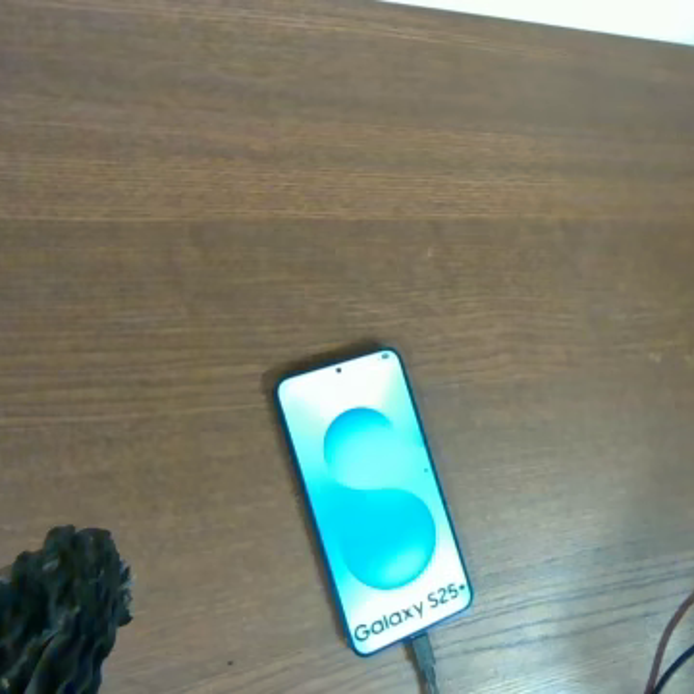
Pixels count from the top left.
**Which way is the phone from the fingertips, left or right, and how far (millimetres)? Digits only. Use signs: + is right.**
-24

**How far must the end effector move forward until its tips are level with the phone (millimetres)? Digits only.**
196

